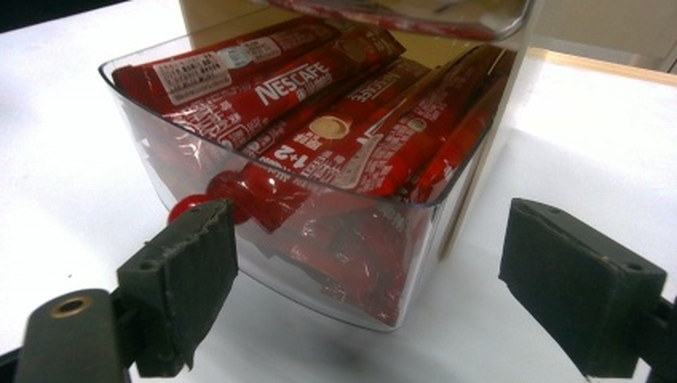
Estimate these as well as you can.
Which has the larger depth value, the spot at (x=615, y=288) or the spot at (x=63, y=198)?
the spot at (x=63, y=198)
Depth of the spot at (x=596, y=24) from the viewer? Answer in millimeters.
1278 mm
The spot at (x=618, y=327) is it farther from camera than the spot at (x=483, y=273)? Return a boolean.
false
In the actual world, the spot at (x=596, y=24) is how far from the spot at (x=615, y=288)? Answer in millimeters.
1650 mm
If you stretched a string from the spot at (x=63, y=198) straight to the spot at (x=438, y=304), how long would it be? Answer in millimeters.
200 mm
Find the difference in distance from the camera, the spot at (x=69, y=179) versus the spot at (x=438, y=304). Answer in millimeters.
53 mm
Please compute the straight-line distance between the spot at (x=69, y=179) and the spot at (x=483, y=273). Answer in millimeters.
227 mm
